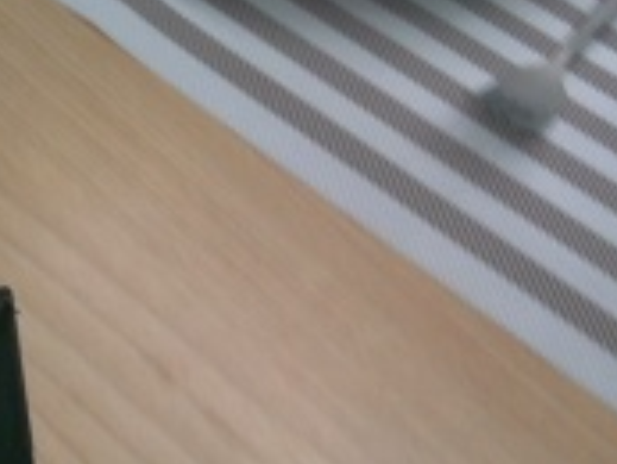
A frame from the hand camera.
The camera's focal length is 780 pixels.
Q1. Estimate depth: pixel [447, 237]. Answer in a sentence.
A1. From the viewpoint of this photo, pixel [447, 237] is 23.2 cm away.

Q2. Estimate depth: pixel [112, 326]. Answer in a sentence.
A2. From the viewpoint of this photo, pixel [112, 326] is 20.7 cm away.

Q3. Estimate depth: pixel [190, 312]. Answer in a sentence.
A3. From the viewpoint of this photo, pixel [190, 312] is 21.1 cm away.

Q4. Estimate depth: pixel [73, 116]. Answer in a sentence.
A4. From the viewpoint of this photo, pixel [73, 116] is 24.7 cm away.

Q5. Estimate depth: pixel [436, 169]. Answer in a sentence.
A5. From the viewpoint of this photo, pixel [436, 169] is 24.7 cm away.

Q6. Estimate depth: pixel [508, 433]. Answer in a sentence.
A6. From the viewpoint of this photo, pixel [508, 433] is 19.9 cm away.

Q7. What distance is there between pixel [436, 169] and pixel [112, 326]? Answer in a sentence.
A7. The straight-line distance between pixel [436, 169] and pixel [112, 326] is 11.1 cm.

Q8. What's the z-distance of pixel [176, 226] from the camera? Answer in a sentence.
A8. From the look of it, pixel [176, 226] is 22.6 cm from the camera.

